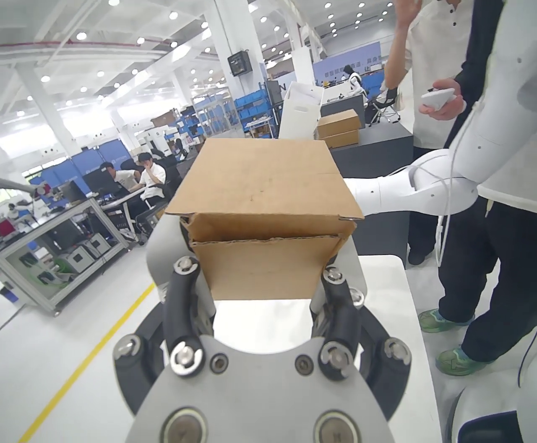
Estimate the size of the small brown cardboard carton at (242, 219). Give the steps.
Real span ≈ 7.6 cm
Endpoints: (181, 219), (356, 219)
Span in pixels = 356 − 181 = 175 px
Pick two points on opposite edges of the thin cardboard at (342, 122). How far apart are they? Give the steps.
Real span ≈ 20.9 cm
Endpoints: (317, 129), (359, 118)
Span in pixels = √((359 − 317)² + (129 − 118)²) = 43 px
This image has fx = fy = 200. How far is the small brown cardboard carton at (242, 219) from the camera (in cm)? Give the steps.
Depth = focal length × real span ÷ span in pixels = 200 × 7.6 ÷ 175 = 8.7 cm
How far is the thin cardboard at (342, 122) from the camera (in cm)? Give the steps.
Depth = focal length × real span ÷ span in pixels = 200 × 20.9 ÷ 43 = 97.2 cm
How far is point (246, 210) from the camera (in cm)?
8.6
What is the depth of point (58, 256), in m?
2.394
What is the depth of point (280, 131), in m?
1.163
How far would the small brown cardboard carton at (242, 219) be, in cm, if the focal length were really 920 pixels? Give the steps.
Depth = focal length × real span ÷ span in pixels = 920 × 7.6 ÷ 175 = 40.0 cm
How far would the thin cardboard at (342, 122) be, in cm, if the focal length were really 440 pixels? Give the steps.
Depth = focal length × real span ÷ span in pixels = 440 × 20.9 ÷ 43 = 213.9 cm
